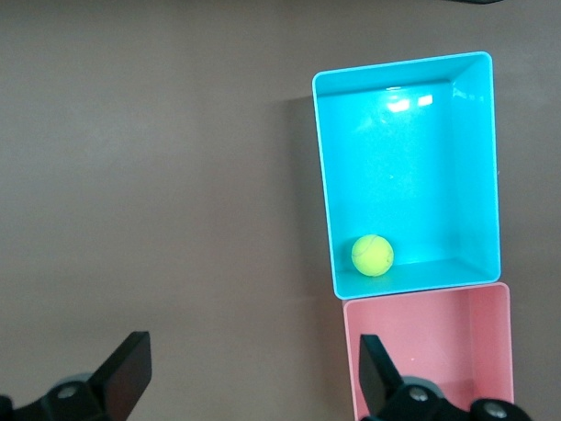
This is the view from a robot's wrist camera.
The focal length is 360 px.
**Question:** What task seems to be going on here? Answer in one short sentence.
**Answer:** The robot seems to be moving an item between two bins.

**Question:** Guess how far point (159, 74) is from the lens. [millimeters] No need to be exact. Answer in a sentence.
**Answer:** Point (159, 74) sits about 577 mm away.

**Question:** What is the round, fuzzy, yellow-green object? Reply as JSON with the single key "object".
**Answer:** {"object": "tennis ball"}

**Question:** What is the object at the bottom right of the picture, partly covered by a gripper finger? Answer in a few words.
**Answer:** A pink plastic bin

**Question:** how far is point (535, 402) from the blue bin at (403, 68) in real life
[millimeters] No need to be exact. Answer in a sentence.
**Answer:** I'd say 620 mm.

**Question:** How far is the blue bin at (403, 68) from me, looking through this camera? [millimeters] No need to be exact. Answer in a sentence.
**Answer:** It's roughly 487 mm from the lens.

